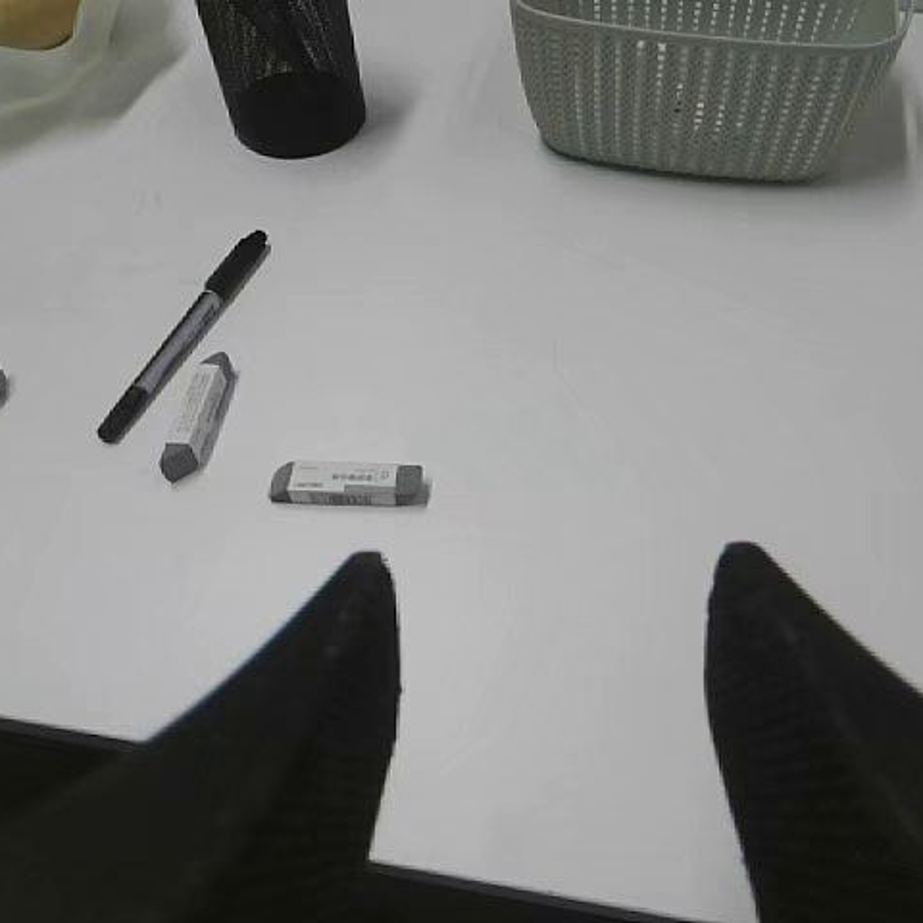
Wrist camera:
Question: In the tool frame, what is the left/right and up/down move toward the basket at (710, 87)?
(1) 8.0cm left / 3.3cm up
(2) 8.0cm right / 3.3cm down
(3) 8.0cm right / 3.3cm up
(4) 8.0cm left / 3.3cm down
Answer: (3)

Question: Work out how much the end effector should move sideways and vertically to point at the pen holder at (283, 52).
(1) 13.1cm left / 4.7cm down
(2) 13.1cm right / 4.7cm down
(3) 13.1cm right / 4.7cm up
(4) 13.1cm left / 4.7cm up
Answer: (4)

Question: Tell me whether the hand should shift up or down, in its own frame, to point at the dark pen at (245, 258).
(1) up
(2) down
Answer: (2)

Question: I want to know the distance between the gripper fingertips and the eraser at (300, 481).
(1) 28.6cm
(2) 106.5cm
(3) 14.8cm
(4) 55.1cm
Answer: (1)

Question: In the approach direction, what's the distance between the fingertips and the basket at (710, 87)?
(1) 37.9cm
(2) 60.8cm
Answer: (1)

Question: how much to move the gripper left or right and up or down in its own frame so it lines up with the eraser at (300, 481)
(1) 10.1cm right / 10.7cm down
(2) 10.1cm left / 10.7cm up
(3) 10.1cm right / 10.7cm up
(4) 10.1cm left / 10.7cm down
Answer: (4)

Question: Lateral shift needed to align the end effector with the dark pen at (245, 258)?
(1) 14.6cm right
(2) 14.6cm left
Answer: (2)

